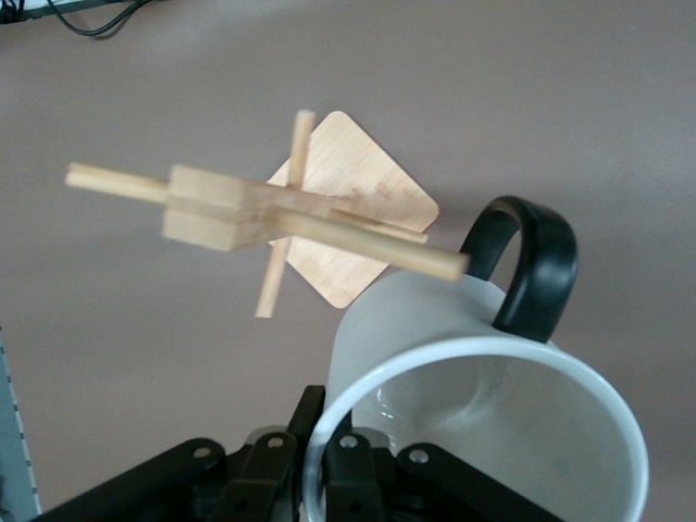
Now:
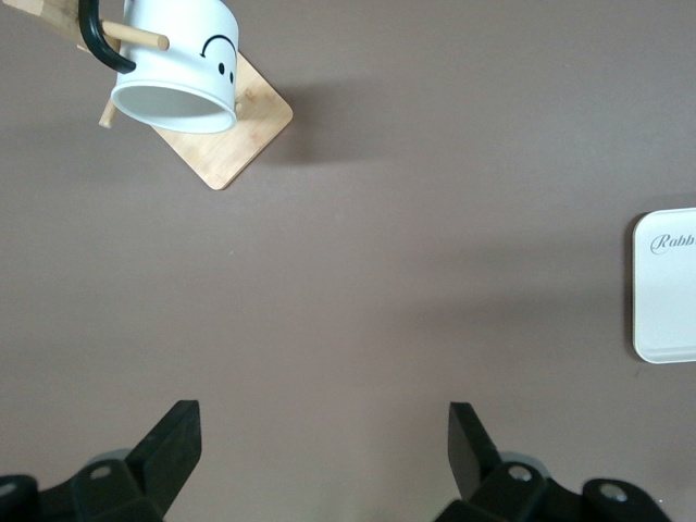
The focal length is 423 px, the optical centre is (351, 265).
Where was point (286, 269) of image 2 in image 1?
hidden
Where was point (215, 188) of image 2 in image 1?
[339, 306]
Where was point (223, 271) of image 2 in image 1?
hidden
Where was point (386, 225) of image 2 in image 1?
[560, 348]
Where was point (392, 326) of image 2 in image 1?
hidden
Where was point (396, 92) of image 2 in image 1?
[575, 180]
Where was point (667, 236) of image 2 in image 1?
out of view
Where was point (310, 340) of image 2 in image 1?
hidden
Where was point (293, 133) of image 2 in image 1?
[438, 234]
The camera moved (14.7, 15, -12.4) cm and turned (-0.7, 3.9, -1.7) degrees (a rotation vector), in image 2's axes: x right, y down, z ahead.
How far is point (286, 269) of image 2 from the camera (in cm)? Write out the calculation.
Same point in image 1: hidden, so can't triangulate
Estimated depth ≈ 62.0 cm
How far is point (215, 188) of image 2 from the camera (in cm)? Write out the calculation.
Same point in image 1: (339, 306)
Lens distortion: small
Corrected for the turn = (339, 306) rotated by (0.7, -3.9, 1.7) degrees = (309, 300)
Disparity in y = 300 − 188 = 112 px
Pixels from centre = 300 − 265 = 35 px
Depth = (focal length × move down − pixels from centre × move ahead) ÷ disparity = (423 × 15 − 35 × (-12.4)) ÷ 112 = (6345 − (-434)) ÷ 112 = 6779 ÷ 112 = 60.5 cm
